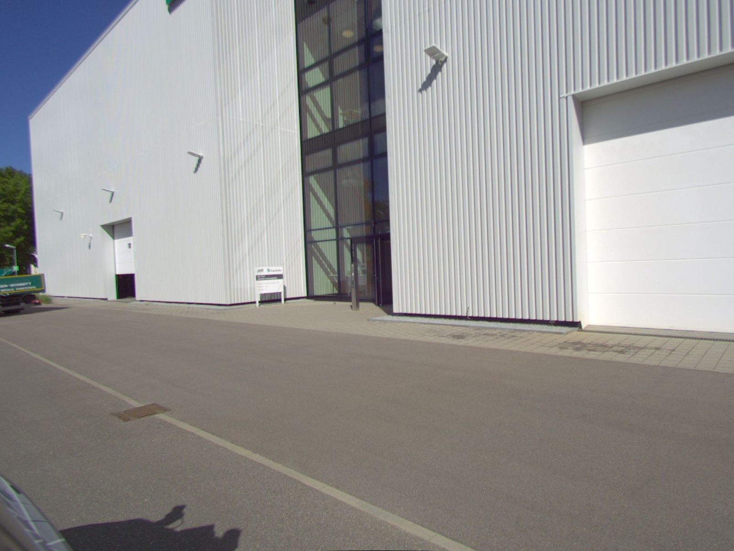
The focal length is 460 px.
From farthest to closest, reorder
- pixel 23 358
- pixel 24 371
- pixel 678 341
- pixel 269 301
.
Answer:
pixel 269 301 > pixel 23 358 > pixel 24 371 > pixel 678 341

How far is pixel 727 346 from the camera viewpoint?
676 cm

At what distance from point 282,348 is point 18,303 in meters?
18.6

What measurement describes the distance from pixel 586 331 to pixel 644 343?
1365mm

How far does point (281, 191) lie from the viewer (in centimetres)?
1965

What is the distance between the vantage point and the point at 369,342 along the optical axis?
8.91 meters

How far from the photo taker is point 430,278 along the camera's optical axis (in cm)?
1098

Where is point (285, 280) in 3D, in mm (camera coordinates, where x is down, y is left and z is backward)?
(216, 3494, -19749)

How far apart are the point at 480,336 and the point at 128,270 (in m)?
23.8

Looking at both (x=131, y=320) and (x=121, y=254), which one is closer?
(x=131, y=320)

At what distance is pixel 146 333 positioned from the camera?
1273 centimetres

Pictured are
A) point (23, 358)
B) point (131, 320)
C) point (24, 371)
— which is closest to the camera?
point (24, 371)

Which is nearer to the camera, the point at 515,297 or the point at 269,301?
the point at 515,297

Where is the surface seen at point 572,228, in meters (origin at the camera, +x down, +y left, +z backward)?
(-0.87, -3.94, -8.64)

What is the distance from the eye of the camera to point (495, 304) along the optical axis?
9811mm

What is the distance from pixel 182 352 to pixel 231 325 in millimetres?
3921

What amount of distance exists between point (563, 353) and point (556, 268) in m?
2.39

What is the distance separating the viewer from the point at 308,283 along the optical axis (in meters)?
20.4

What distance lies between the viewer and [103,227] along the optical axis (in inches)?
1079

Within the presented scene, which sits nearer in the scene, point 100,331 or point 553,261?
point 553,261

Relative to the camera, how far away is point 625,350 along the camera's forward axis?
6.83 meters

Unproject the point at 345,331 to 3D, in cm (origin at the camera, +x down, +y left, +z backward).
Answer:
(125, 50, -1056)

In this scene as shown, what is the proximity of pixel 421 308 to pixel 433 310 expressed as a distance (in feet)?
1.19
